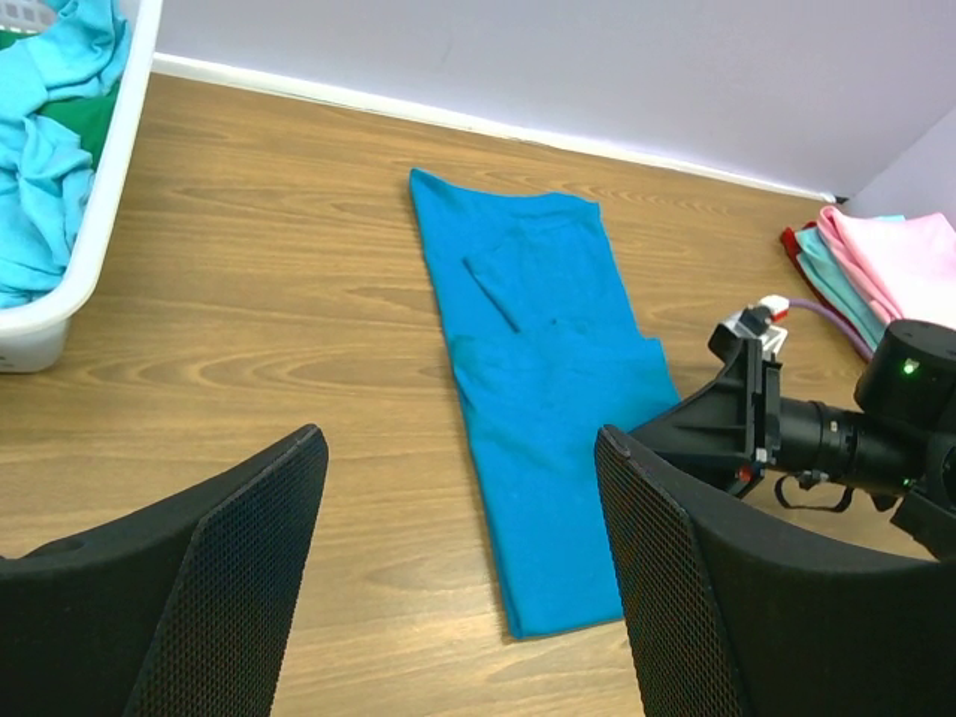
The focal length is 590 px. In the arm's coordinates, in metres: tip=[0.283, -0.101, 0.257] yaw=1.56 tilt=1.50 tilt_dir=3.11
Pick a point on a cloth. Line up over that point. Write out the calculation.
Cloth: at (553, 359)
Spot straight below the gripper: (329, 629)
Gap right in the picture ~ 0.150 m
Gap up in the picture ~ 0.219 m
Picture right, in the arm's axes = (cos(yaw), sin(yaw)) = (cos(1.56), sin(1.56)) = (0.011, 1.000)
Picture up, in the arm's axes = (-sin(yaw), cos(yaw)) = (-1.000, 0.011)
Move = gap right * picture right + gap up * picture up = 0.150 * (0.011, 1.000) + 0.219 * (-1.000, 0.011) = (-0.217, 0.152) m
Target = tip + move = (0.283, -0.101) + (-0.217, 0.152) = (0.066, 0.051) m
Length of the move = sqrt((-0.217)**2 + 0.152**2) = 0.265 m
Already lined up (within 0.02 m)? 0.265 >= 0.02, so no
